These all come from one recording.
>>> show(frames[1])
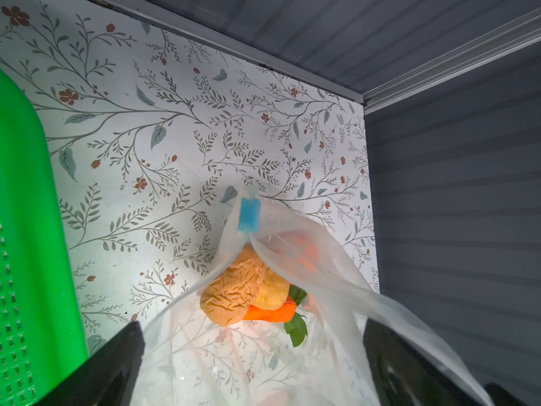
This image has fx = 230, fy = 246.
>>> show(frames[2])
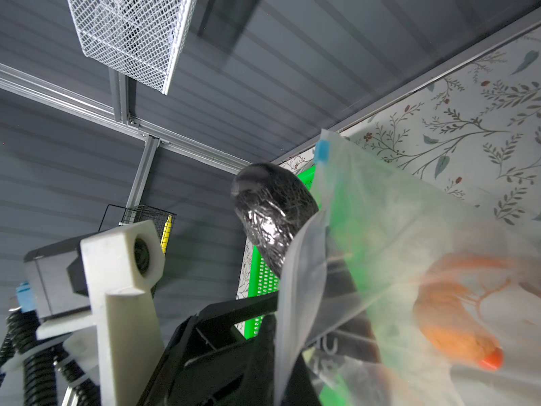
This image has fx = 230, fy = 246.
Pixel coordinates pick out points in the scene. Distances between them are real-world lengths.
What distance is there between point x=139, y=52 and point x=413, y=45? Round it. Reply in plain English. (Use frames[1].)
A straight line from point x=139, y=52 to point x=413, y=45 would be 47 cm long.
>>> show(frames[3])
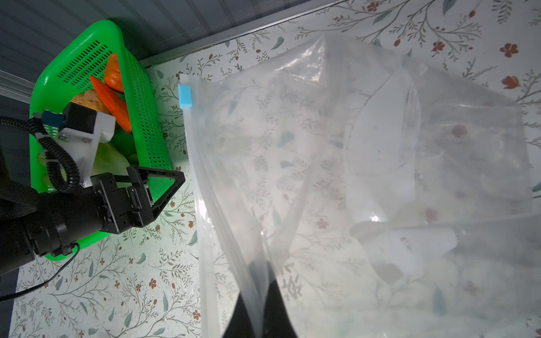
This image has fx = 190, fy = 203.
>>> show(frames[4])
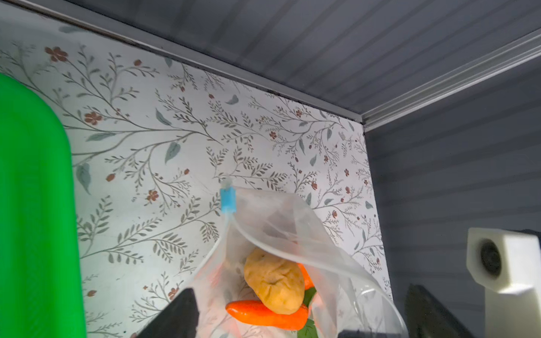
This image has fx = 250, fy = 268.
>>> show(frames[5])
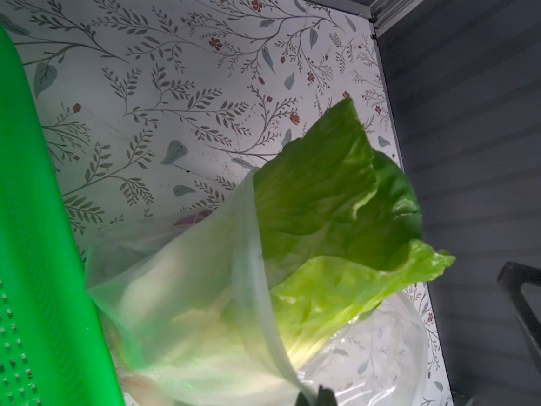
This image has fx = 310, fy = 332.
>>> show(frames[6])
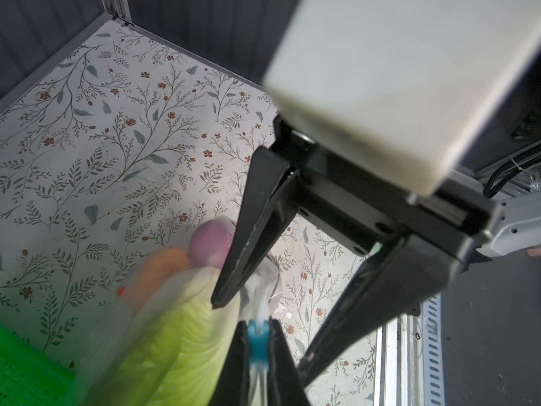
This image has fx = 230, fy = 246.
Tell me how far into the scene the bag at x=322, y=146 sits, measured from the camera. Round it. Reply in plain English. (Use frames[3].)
The depth of the bag at x=322, y=146 is 29 cm.
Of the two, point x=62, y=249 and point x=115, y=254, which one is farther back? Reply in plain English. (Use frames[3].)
Of point x=62, y=249 and point x=115, y=254, the one with the larger depth is point x=115, y=254.
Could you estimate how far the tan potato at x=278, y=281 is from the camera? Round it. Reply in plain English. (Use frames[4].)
The tan potato at x=278, y=281 has a depth from the camera of 32 cm.
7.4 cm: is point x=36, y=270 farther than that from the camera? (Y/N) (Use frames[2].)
Y
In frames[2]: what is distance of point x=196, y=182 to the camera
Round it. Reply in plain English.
Point x=196, y=182 has a depth from the camera of 81 cm.
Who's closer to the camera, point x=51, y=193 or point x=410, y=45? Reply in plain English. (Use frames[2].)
Between point x=410, y=45 and point x=51, y=193, the nearer to the camera turns out to be point x=410, y=45.
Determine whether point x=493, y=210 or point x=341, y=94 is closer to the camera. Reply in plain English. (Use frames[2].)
Of point x=493, y=210 and point x=341, y=94, nearest the camera position is point x=493, y=210.
